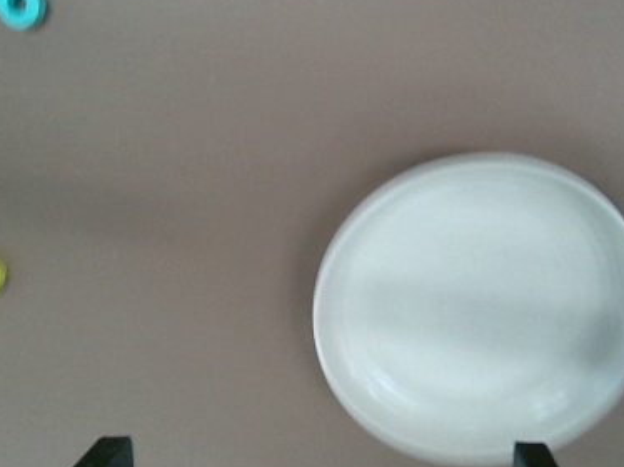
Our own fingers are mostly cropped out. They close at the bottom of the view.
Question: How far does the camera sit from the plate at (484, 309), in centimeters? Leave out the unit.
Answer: 40

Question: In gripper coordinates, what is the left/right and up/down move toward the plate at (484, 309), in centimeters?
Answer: 8 right, 2 down

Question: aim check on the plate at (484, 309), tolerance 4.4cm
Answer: Nope

